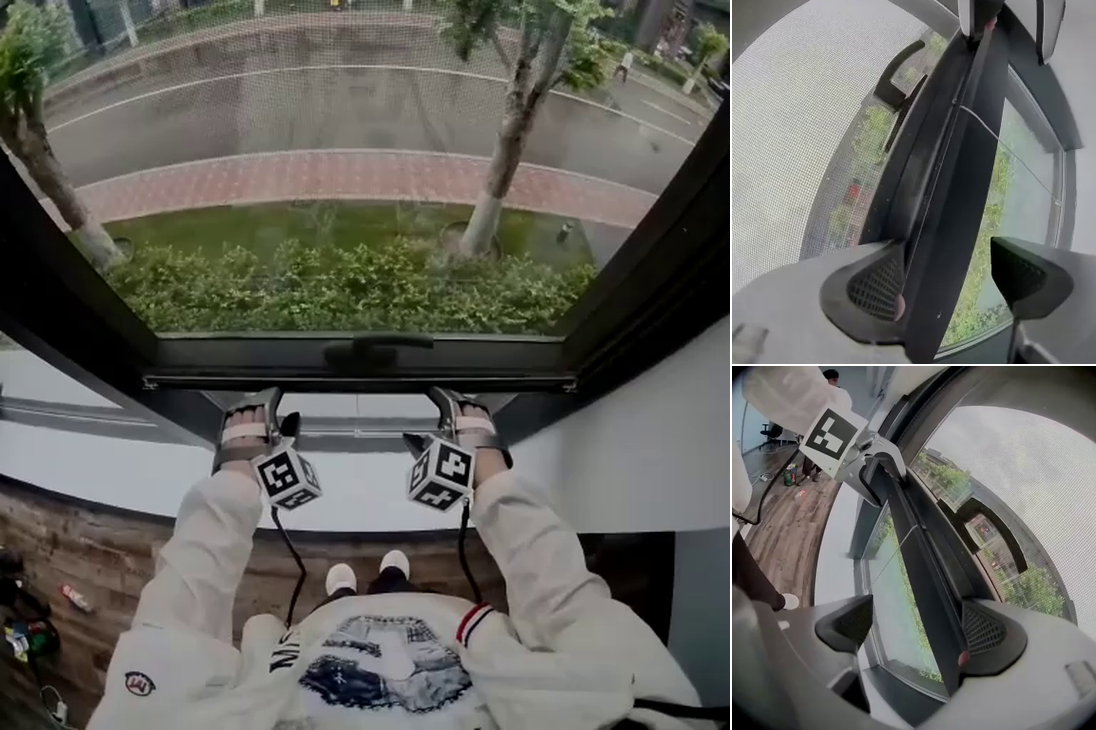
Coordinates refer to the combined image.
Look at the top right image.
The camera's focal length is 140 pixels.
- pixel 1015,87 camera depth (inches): 15.0
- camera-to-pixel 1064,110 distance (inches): 14.0
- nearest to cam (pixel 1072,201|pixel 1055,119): pixel 1055,119
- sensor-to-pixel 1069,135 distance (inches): 17.3
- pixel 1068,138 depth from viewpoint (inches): 18.2
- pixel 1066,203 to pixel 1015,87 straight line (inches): 26.5
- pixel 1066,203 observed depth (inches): 20.1
